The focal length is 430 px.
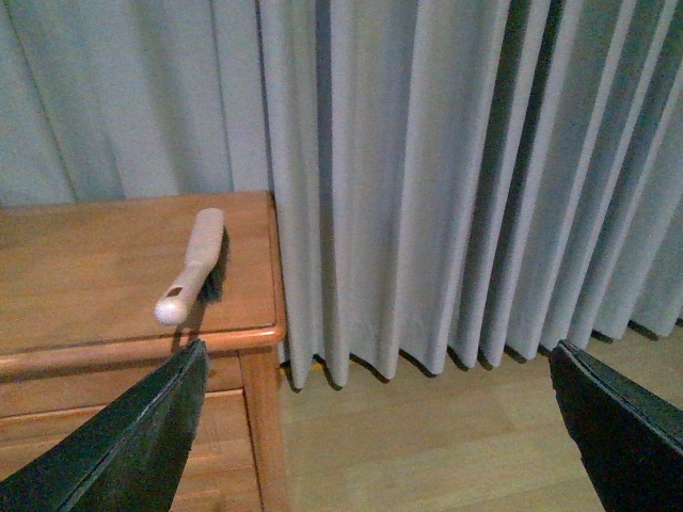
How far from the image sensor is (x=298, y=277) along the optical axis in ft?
3.025

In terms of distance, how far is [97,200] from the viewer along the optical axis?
790 millimetres

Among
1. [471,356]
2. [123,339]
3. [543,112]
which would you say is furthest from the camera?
[471,356]

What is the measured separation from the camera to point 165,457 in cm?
8.2

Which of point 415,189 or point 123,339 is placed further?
point 415,189

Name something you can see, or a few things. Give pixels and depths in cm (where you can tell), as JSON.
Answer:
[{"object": "off-white plastic handle", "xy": [193, 268], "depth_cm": 43.8}, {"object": "pale wood-plank floor", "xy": [427, 437]}]

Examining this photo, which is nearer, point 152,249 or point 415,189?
point 152,249

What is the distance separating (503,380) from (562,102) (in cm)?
70.4

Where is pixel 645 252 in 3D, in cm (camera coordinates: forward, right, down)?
(111.7, 80.5, -2.3)

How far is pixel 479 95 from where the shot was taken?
76.8 centimetres

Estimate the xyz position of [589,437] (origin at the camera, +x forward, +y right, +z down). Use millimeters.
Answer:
(87, 51, 37)

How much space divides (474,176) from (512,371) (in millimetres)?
605

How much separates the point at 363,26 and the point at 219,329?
1.819 feet

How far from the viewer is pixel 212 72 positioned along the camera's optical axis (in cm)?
72.8

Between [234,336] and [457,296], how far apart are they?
733 mm

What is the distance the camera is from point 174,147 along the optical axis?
2.539ft

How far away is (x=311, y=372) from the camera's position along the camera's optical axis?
1.151 meters

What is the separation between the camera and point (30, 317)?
0.484 meters
